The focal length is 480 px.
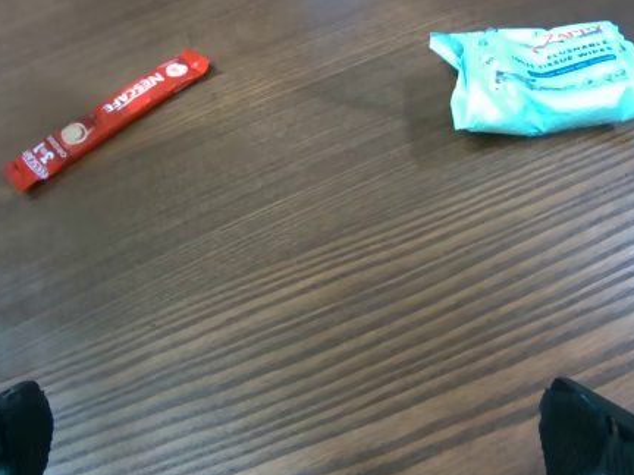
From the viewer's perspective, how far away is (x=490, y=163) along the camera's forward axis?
11.16 inches

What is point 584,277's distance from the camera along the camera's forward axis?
0.244 m

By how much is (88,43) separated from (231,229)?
0.228 m

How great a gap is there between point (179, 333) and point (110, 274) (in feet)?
0.189

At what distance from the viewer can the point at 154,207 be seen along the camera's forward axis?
287 mm

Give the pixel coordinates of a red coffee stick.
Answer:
(107, 120)

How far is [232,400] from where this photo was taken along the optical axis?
22.7 centimetres

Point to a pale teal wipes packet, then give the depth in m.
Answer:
[554, 76], 0.276 m

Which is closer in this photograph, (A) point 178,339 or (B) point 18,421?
(B) point 18,421

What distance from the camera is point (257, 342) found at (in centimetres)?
24.0

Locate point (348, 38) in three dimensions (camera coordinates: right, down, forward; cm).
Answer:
(2.3, -14.6, 35.0)

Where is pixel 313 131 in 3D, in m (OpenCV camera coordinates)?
(-0.003, -0.068, 0.307)

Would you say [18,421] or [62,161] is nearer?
[18,421]

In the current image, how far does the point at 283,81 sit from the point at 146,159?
0.358ft

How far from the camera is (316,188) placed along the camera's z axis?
0.284 metres

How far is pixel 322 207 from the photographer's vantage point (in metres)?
0.277

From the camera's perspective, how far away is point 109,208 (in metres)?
0.289

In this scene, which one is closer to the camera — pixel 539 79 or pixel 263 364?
pixel 263 364

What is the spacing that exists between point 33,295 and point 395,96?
0.254 m
